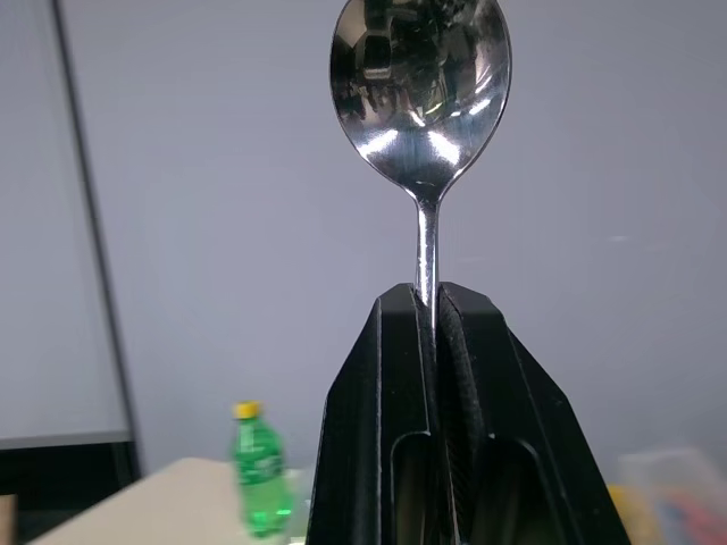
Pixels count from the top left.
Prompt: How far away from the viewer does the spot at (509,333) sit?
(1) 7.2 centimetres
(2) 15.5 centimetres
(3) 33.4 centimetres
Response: (1)

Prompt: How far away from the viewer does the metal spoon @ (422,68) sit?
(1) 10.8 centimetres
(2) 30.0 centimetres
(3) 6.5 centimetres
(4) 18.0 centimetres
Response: (1)

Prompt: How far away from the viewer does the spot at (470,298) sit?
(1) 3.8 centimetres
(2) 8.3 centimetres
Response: (2)

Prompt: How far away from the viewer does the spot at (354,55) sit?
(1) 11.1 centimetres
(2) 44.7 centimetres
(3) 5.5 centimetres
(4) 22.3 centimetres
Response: (1)

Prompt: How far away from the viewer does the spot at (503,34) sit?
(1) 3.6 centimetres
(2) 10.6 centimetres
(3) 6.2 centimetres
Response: (2)

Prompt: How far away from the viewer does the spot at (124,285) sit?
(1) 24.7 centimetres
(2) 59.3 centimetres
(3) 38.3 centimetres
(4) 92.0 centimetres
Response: (4)

